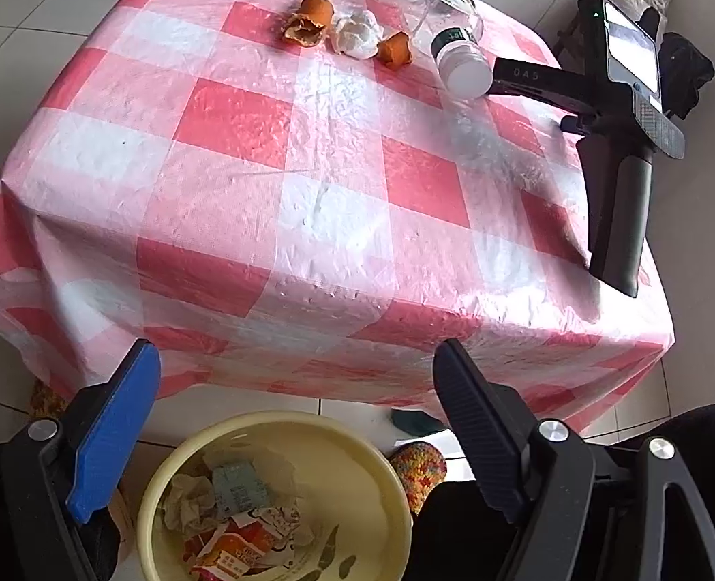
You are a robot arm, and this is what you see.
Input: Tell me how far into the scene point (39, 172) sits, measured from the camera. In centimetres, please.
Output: around 13.1 centimetres
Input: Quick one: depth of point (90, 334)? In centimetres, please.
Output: around 21.4 centimetres
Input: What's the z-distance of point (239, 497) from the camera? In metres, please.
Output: around 0.428 metres
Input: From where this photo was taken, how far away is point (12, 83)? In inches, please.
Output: around 21.3 inches
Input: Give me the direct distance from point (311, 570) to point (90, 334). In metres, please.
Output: around 0.349 metres
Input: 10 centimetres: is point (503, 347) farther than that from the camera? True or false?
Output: true
